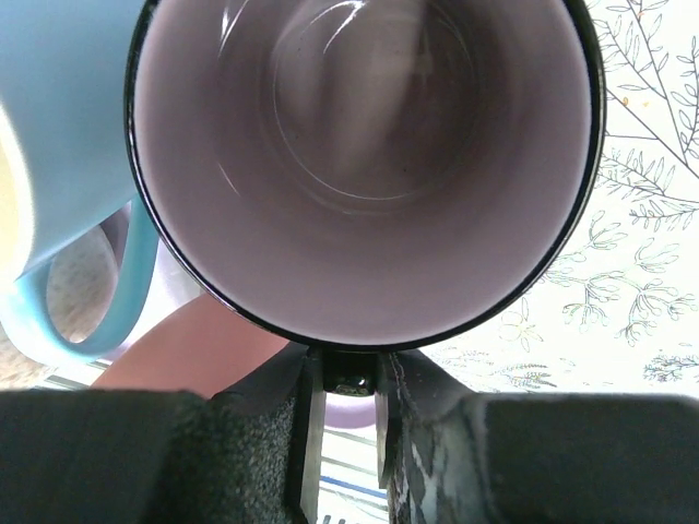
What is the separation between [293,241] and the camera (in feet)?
0.404

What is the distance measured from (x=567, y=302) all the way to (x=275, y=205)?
0.451 feet

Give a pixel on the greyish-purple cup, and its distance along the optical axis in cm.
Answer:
[360, 164], 15.8 cm

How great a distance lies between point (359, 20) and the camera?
0.138 meters

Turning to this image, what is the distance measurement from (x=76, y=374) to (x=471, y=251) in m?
0.282

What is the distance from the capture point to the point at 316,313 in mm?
101

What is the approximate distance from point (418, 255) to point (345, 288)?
22 mm

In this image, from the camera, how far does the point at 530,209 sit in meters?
0.092

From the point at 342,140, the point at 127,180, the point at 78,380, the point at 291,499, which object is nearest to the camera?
the point at 291,499

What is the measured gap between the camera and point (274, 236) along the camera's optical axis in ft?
0.395

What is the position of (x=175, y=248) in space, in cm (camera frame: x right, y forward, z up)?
(-3.8, 9.1, 0.4)

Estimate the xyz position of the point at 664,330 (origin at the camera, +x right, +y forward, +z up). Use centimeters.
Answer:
(13.9, 18.9, -2.8)

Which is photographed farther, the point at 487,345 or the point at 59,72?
the point at 487,345

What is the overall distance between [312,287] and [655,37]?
0.136 meters

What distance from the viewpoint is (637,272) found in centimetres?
17.7

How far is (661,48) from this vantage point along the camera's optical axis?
0.450ft

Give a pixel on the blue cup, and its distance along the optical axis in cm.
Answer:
[55, 143], 8.2 cm

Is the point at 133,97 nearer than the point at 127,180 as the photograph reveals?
Yes

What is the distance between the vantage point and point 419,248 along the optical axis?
0.390ft
